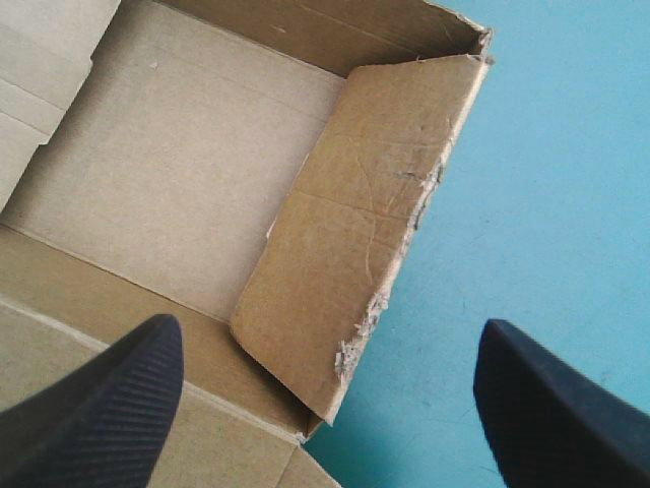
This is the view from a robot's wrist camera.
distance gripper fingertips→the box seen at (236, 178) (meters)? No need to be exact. Approximately 0.21 m.
